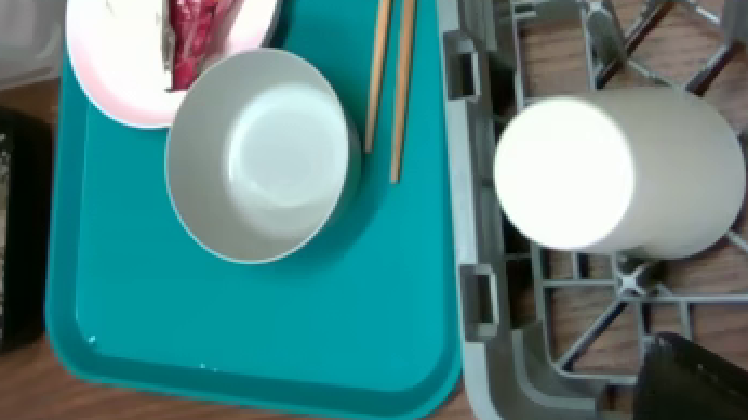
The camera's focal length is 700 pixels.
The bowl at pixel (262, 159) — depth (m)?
0.437 metres
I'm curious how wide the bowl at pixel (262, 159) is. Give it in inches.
4.5 inches
